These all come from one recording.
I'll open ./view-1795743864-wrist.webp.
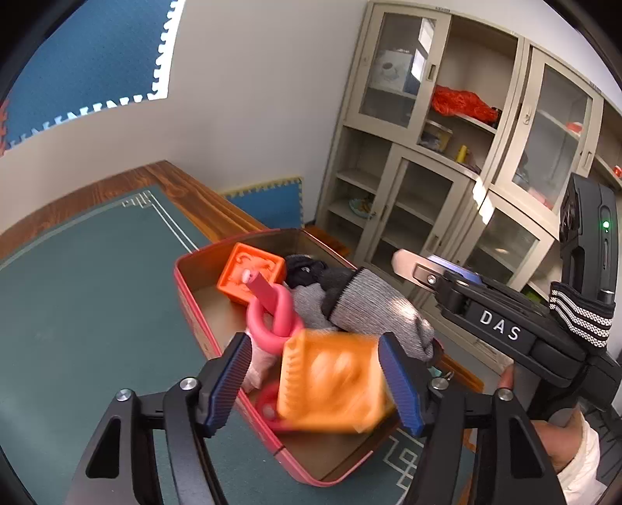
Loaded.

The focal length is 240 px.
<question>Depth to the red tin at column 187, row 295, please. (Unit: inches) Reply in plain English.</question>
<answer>The camera is 7.9 inches from the red tin at column 187, row 295.</answer>
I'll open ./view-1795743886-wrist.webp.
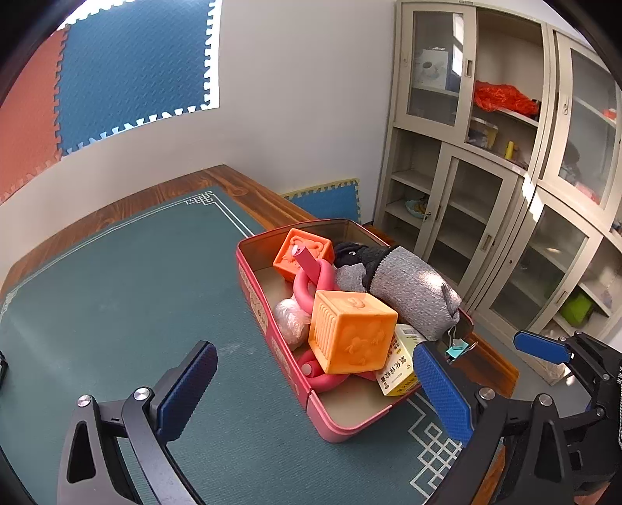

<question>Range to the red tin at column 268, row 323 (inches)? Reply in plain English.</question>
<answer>8.8 inches.</answer>
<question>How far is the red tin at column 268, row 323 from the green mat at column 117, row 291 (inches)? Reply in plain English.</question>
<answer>About 11.1 inches apart.</answer>
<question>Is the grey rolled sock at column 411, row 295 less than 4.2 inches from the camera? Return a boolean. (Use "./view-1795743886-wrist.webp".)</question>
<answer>false</answer>
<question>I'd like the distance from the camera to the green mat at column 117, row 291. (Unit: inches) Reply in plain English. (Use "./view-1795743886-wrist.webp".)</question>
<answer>Depth: 11.4 inches.</answer>
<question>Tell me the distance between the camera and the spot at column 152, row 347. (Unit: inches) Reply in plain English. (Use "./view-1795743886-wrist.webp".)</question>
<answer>Roughly 9.1 inches from the viewpoint.</answer>
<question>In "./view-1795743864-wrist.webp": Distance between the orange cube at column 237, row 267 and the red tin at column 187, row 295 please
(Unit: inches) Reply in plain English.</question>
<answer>Estimated: 2.3 inches.</answer>
